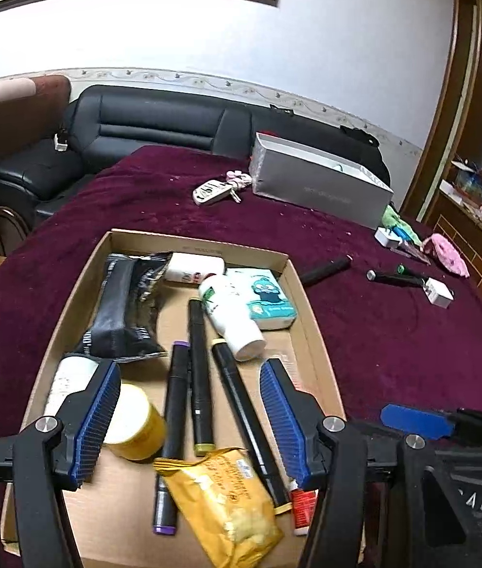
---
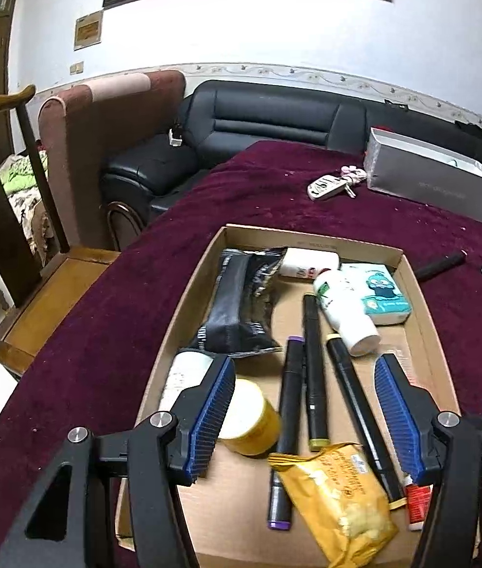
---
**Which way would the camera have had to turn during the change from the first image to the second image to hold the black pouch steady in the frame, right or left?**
Right.

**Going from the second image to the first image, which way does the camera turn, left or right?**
Right.

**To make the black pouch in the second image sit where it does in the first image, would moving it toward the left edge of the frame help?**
Yes.

